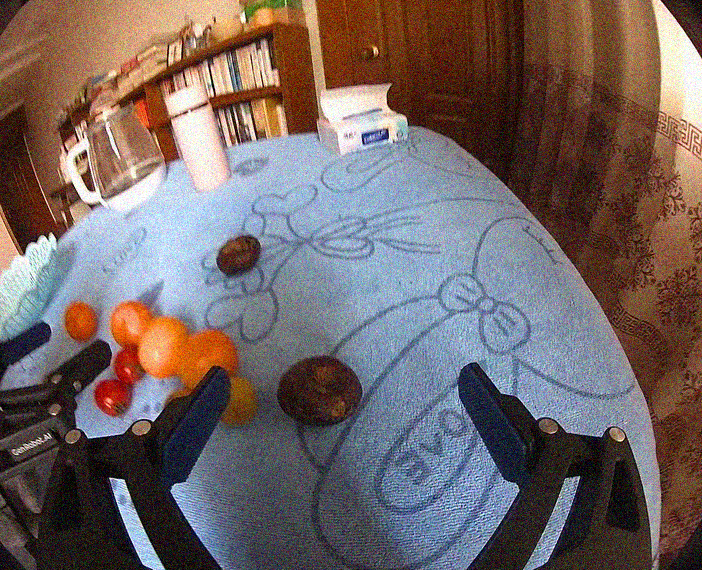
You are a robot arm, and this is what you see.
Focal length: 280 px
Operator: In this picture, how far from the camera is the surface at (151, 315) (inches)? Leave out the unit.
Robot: 7
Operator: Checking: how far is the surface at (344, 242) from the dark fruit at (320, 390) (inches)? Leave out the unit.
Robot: 6
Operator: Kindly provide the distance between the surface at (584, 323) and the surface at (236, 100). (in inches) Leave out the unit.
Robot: 49
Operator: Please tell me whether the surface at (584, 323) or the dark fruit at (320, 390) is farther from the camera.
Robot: surface at (584, 323)
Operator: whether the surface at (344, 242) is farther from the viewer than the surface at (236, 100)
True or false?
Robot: False.
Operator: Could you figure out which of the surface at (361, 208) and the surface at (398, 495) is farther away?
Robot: surface at (361, 208)
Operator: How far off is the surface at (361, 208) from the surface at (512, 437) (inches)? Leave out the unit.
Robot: 10
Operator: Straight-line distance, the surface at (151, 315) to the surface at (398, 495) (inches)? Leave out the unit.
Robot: 8
